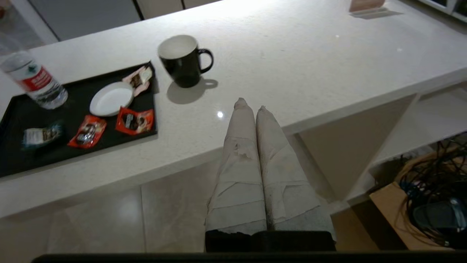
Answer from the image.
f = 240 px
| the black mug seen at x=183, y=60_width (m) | 0.108 |
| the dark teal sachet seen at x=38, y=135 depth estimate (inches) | 19.1 |
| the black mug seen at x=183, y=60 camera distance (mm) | 483 |
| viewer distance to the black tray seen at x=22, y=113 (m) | 0.552 |
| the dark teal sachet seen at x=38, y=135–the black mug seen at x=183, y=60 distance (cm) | 34.2 |
